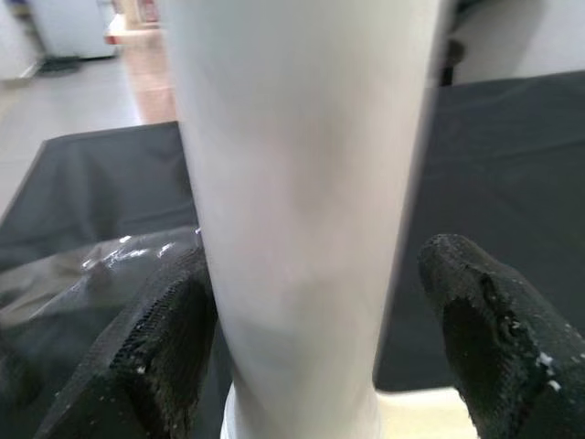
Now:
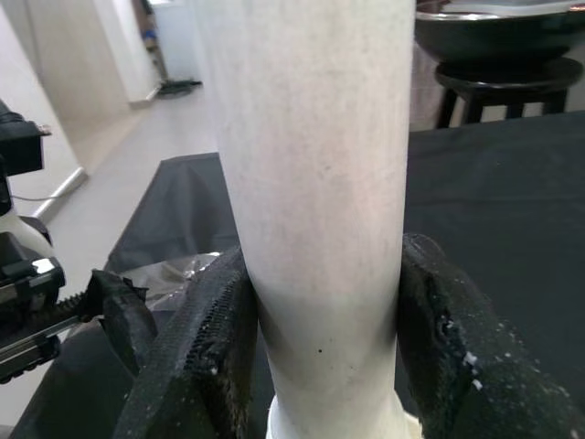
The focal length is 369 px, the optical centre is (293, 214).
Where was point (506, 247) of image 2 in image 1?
[419, 210]
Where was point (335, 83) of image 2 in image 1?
moved
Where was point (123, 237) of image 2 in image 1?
out of view
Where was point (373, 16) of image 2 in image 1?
out of view
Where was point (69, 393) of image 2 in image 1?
out of view
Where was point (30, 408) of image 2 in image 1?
out of view
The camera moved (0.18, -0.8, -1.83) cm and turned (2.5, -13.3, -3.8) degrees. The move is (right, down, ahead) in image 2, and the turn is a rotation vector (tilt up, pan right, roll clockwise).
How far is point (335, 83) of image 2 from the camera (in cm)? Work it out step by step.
In image 1: it moved, so can't triangulate
Estimated depth ≈ 5.3 cm
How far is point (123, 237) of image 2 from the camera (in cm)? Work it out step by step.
In image 1: out of view, so can't triangulate
Estimated depth ≈ 34.5 cm
